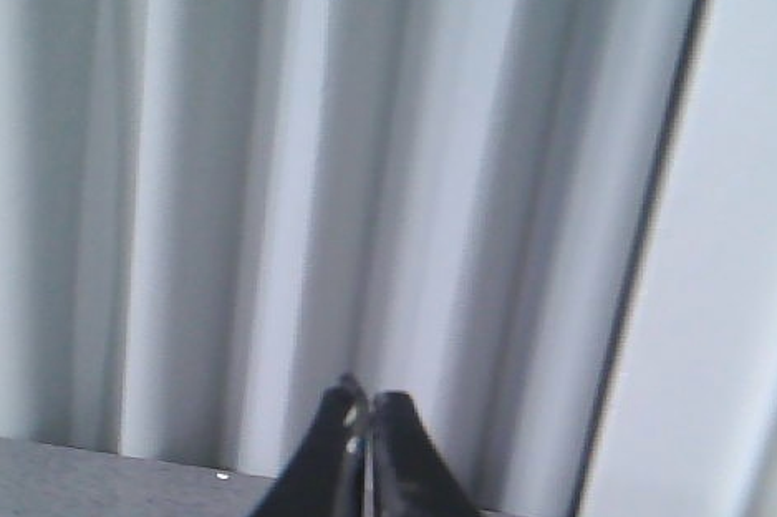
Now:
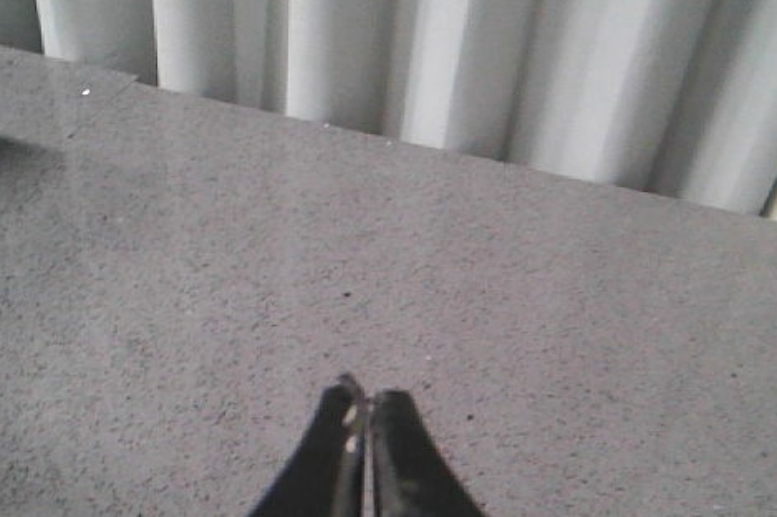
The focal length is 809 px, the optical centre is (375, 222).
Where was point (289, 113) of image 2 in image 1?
[123, 452]
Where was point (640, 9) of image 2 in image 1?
[437, 344]
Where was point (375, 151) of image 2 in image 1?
[208, 487]
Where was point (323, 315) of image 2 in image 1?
out of view
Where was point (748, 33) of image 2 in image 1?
[529, 359]
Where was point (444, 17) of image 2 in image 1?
[270, 356]
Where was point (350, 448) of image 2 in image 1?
on the gripper
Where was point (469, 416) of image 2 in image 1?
out of view
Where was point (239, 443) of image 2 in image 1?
out of view
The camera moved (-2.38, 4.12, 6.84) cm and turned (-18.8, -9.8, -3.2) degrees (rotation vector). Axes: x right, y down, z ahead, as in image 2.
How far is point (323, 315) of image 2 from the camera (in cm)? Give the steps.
Match in image 1: out of view, so can't triangulate
Depth by eye ≈ 52.3 cm
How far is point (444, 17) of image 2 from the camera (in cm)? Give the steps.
Match in image 1: (270, 356)
Lens distortion: small
With the camera's turn undone = (270, 356) rotated by (18.8, 9.8, 3.2) degrees = (410, 85)
Parallax in y = 85 - 17 = 68 px
Pixels from centre = 85 - 222 = -137 px
Depth = (focal length · move down - pixels from centre · move ahead) / parallax = (809 · 4.12 - (-137) · 6.84) / 68 = (3333.08 - (-937.08)) / 68 = 4270.16 / 68 = 62.8 cm
